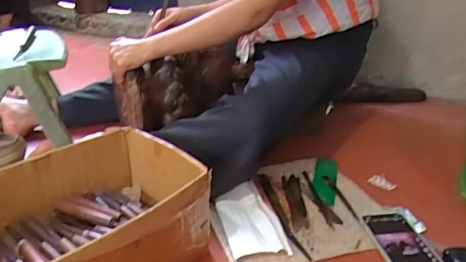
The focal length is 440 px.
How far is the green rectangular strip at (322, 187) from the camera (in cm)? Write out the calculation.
Edges: (330, 158), (327, 205)
Physical span ≈ 9.8 cm
Span in the image = √((330 − 327)² + (205 − 158)²) = 47 px
Depth = focal length × physical span ÷ span in the image = 440 × 9.8 ÷ 47 = 91.7 cm
